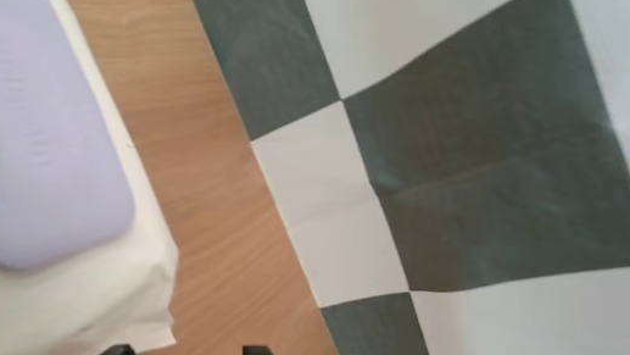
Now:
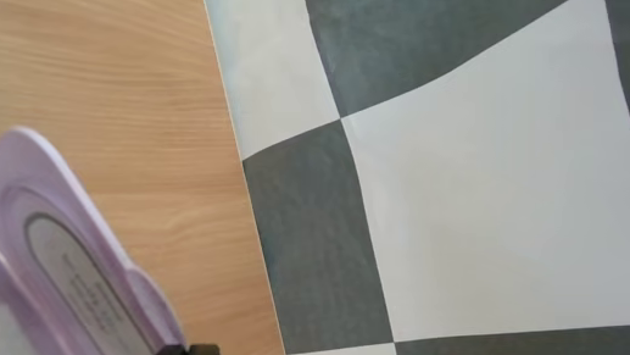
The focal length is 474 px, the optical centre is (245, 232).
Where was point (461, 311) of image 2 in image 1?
[392, 48]
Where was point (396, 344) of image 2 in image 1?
[344, 101]
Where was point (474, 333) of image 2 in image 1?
[405, 63]
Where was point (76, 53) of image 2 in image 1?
out of view
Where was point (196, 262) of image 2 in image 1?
[157, 56]
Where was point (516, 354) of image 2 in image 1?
[439, 65]
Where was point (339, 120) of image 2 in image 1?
out of view
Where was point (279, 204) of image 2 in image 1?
[221, 1]
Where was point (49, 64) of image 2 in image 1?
out of view
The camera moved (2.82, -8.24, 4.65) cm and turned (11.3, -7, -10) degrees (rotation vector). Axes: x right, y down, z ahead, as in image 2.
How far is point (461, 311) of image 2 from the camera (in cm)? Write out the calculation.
Same point in image 1: (392, 48)
Lens distortion: small
Without the rotation = (392, 48) rotated by (-11.3, 7, 10) degrees = (471, 175)
Disparity in y = 175 − 311 = -136 px
Pixels from centre = 175 − 232 = -57 px
Depth = (focal length × move down − pixels from centre × move ahead) / disparity = (474 × (-8.24) − (-57) × 4.65) / (-136) = (-3905.76 − (-265.05)) / (-136) = -3640.71 / (-136) = 26.8 cm
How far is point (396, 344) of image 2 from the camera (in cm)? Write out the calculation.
Same point in image 1: (344, 101)
Lens distortion: small
Without the rotation = (344, 101) rotated by (-11.3, 7, 10) degrees = (416, 218)
Disparity in y = 218 − 344 = -126 px
Pixels from centre = 218 − 232 = -14 px
Depth = (focal length × move down − pixels from centre × move ahead) / disparity = (474 × (-8.24) − (-14) × 4.65) / (-126) = (-3905.76 − (-65.1)) / (-126) = -3840.66 / (-126) = 30.5 cm
